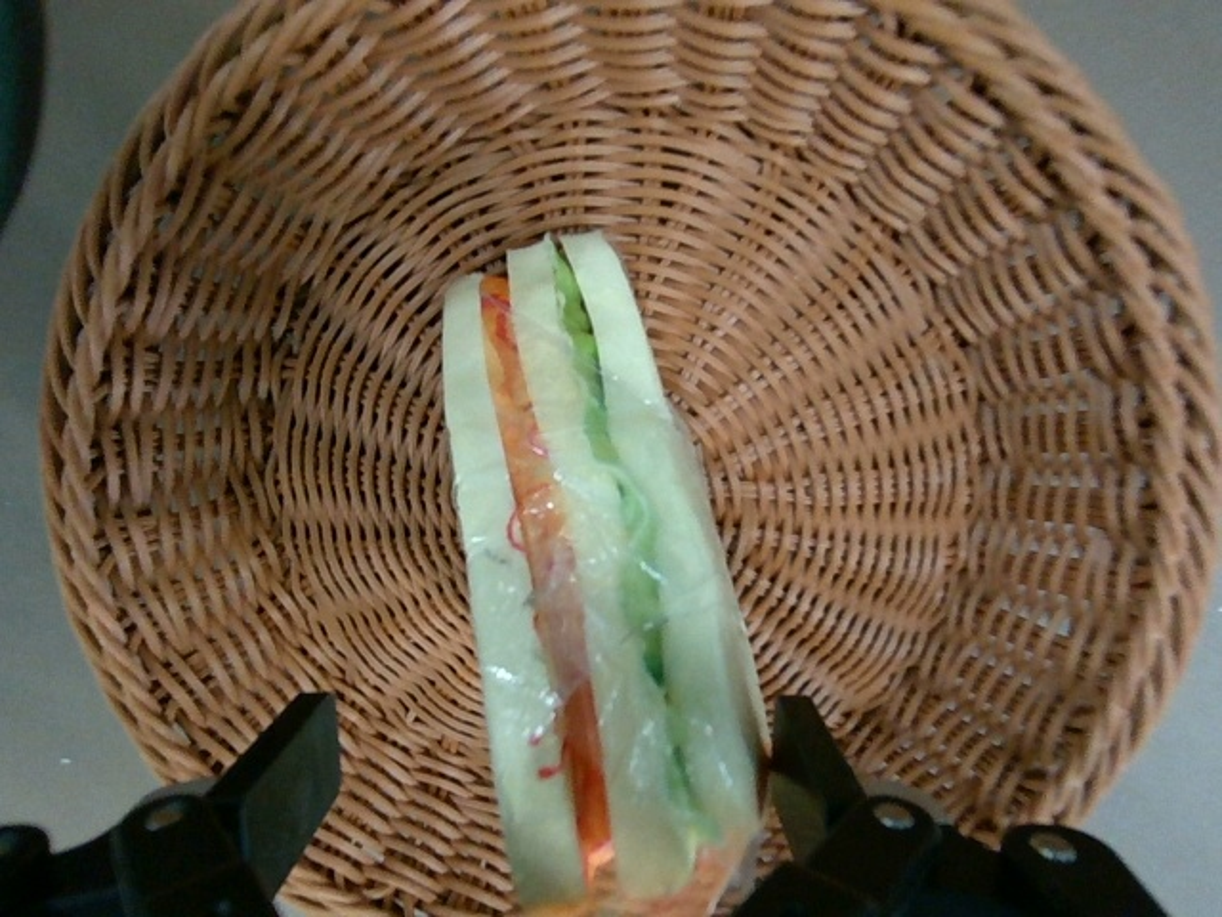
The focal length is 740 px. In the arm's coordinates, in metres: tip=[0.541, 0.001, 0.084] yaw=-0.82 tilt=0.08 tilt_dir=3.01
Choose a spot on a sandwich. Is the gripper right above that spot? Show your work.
Sandwich: at (583, 652)
Spot straight below the gripper: (561, 705)
Error right in the image ≈ 0.007 m
Error up in the image ≈ 0.024 m
Image right, in the arm's axes = (cos(yaw), sin(yaw)) = (cos(-0.82), sin(-0.82)) = (0.682, -0.731)
Image up, in the arm's axes = (-sin(yaw), cos(yaw)) = (0.731, 0.682)
Move = error right × image right + error up × image up = 0.007 × (0.682, -0.731) + 0.024 × (0.731, 0.682) = (0.022, 0.011) m
Goal = tip + move = (0.541, 0.001) + (0.022, 0.011) = (0.563, 0.012) m
Distance to move = √(0.022² + 0.011²) = 0.025 m
Lined up (within 0.02 m)? 0.025 ≥ 0.02, so no
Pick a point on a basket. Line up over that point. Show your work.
Basket: at (955, 383)
Spot straight below the gripper: (561, 705)
Error right in the image ≈ 0.107 m
Error up in the image ≈ 0.065 m
Image right, in the arm's axes = (cos(yaw), sin(yaw)) = (cos(-0.82), sin(-0.82)) = (0.682, -0.731)
Image up, in the arm's axes = (-sin(yaw), cos(yaw)) = (0.731, 0.682)
Move = error right × image right + error up × image up = 0.107 × (0.682, -0.731) + 0.065 × (0.731, 0.682) = (0.120, -0.034) m
Goal = tip + move = (0.541, 0.001) + (0.120, -0.034) = (0.661, -0.033) m
Distance to move = √(0.120² + (-0.034)²) = 0.125 m
Lined up before the move (within 0.02 m)? 0.125 ≥ 0.02, so no
